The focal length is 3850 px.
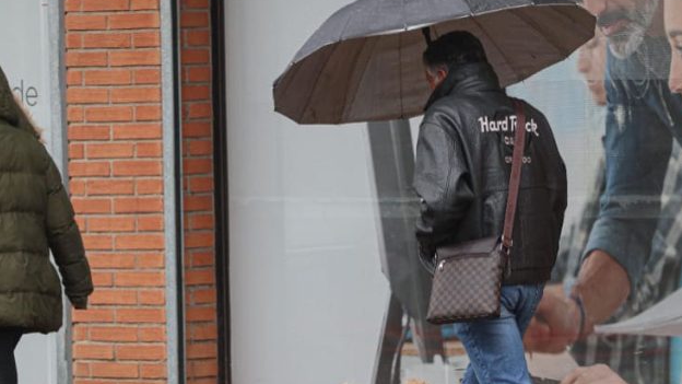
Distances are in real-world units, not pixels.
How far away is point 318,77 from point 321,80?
0.26 feet

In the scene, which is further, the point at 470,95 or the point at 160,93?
the point at 160,93

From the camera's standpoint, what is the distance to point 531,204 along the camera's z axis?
46.0ft

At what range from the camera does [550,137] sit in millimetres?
14387

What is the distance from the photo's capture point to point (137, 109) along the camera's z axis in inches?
754

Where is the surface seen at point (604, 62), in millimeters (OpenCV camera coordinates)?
(1234, -603, 17996)

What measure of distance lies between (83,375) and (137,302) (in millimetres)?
581

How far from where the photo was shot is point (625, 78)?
17917mm

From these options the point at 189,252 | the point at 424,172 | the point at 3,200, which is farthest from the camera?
the point at 189,252

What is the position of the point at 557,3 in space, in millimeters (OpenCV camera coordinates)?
(813, -705, 14436)

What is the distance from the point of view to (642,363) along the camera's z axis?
17925 millimetres

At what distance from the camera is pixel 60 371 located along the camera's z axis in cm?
1971

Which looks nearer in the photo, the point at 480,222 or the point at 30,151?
the point at 480,222

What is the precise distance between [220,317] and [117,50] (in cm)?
151

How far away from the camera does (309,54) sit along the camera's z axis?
1425 centimetres

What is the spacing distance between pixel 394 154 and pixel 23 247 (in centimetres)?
313

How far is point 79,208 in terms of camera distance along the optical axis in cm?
1951

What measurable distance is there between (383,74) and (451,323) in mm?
2186

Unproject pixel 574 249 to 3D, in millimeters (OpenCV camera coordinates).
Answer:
(1106, 274, 18242)

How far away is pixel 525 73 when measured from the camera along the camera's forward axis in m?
16.1

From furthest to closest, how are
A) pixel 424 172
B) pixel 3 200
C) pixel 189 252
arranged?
1. pixel 189 252
2. pixel 3 200
3. pixel 424 172

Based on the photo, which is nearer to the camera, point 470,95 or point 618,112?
point 470,95

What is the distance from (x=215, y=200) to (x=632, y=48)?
2.70m
